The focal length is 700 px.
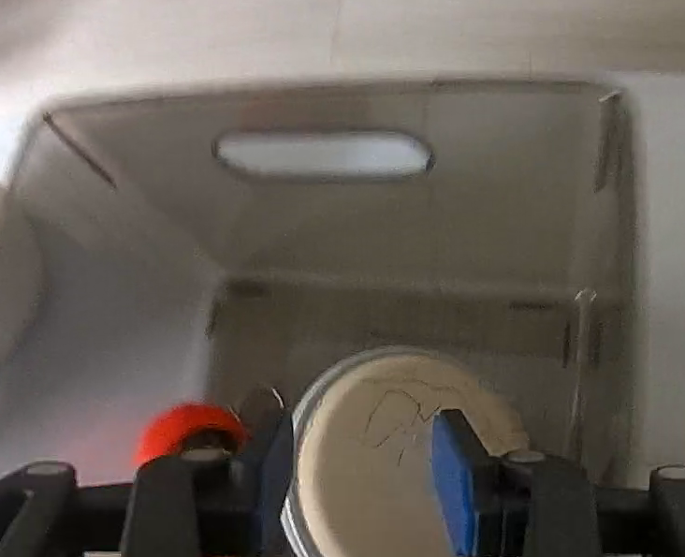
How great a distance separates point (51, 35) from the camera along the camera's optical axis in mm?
1202

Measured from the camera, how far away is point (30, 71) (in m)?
1.175

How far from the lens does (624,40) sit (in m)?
0.857

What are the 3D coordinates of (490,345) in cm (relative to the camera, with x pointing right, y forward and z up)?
(6.4, 29.4, -2.9)

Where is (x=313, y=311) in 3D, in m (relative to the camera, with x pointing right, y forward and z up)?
(-0.013, 0.323, -0.015)

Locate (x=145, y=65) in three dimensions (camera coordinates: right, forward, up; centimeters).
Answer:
(-33.0, 108.0, 35.3)

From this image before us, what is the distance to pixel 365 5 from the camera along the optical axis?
1.002m

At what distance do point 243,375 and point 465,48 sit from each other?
0.740 m

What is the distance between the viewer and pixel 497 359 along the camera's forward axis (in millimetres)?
290

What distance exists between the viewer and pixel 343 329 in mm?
314

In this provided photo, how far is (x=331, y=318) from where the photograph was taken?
318mm

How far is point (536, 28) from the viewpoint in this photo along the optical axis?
0.904 meters

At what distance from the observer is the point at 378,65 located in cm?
94.8
